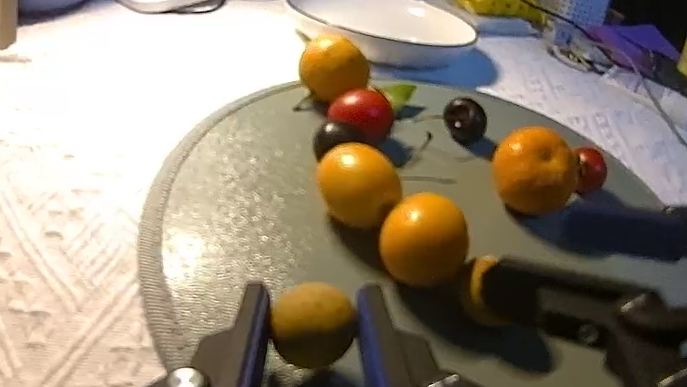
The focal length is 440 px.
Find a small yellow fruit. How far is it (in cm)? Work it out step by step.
Pixel: (359, 183)
Opposite edges: (331, 216), (381, 153)
Size in pixels = sqrt((381 - 331)**2 + (216 - 153)**2) = 80 px
Actual size ~ 3.2 cm
Distance = focal length * actual size / size in pixels = 440 * 3.2 / 80 = 17.6 cm
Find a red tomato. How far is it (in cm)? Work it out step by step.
Pixel: (363, 108)
Opposite edges: (339, 97), (392, 125)
Size in pixels = sqrt((392 - 339)**2 + (125 - 97)**2) = 60 px
Actual size ~ 3.2 cm
Distance = focal length * actual size / size in pixels = 440 * 3.2 / 60 = 23.5 cm
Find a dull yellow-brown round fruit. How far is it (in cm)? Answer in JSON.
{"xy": [315, 317], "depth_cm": 11.1}
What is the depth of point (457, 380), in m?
0.078
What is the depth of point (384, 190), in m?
0.170
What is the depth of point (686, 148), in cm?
32.9
